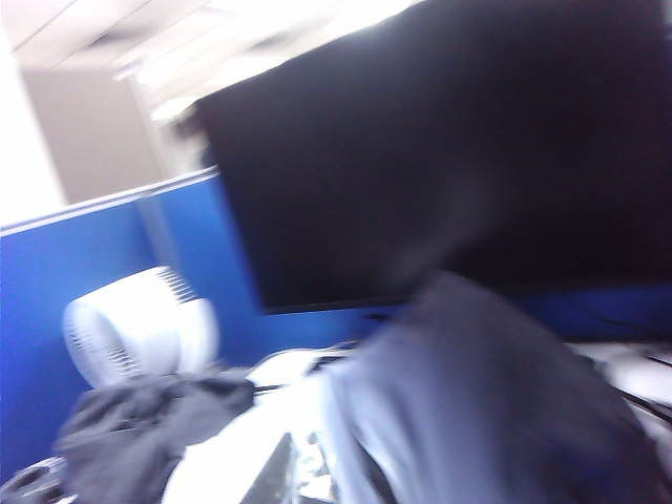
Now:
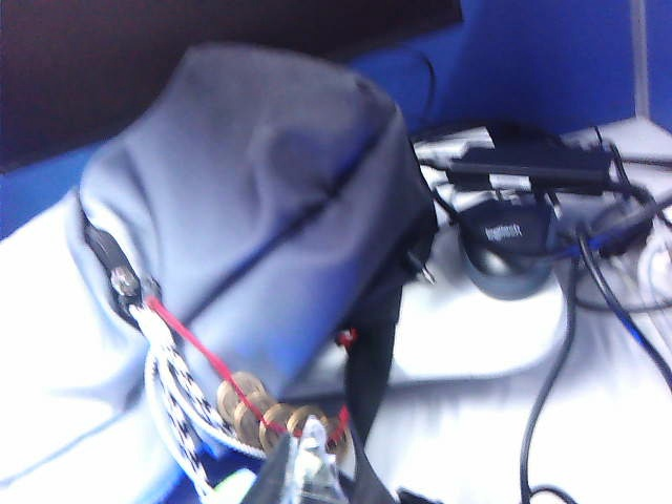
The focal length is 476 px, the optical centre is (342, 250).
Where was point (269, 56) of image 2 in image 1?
[529, 335]
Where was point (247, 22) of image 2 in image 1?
[488, 247]
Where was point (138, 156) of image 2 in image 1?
[414, 407]
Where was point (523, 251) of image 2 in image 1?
out of view
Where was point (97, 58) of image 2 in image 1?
[356, 251]
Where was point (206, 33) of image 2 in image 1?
[450, 248]
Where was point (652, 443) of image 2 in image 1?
out of view
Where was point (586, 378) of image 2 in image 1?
out of view
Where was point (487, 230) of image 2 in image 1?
out of view
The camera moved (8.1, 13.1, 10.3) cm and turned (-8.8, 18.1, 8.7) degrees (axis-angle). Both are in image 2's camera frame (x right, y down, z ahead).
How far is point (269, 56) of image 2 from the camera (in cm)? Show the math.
Same point in image 1: (529, 335)
Lens distortion: small
Without the rotation = (529, 335) rotated by (8.8, -18.1, -8.7) degrees = (373, 242)
Parallax in y = 242 - 56 = 186 px
Pixels from centre = 242 - 250 = -8 px
Depth = (focal length × move down - pixels from centre × move ahead) / parallax = (476 × 13.1 - (-8) × 10.3) / 186 = (6235.6 - (-82.4)) / 186 = 6318 / 186 = 34.0 cm
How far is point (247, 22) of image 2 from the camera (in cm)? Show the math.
Same point in image 1: (488, 247)
Lens distortion: small
Without the rotation = (488, 247) rotated by (8.8, -18.1, -8.7) degrees = (327, 164)
Parallax in y = 164 - 22 = 142 px
Pixels from centre = 164 - 250 = -86 px
Depth = (focal length × move down - pixels from centre × move ahead) / parallax = (476 × 13.1 - (-86) × 10.3) / 142 = (6235.6 - (-885.8)) / 142 = 7121.4 / 142 = 50.2 cm
